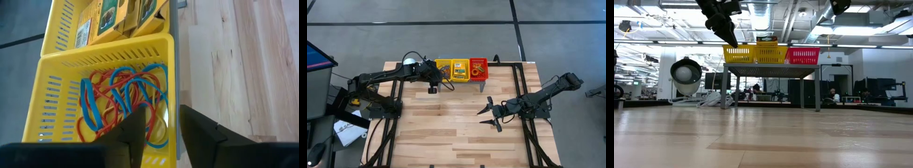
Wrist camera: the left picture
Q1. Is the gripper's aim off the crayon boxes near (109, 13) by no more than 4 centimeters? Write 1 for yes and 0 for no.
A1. 0

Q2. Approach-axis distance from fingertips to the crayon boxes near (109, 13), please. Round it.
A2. 8 centimeters.

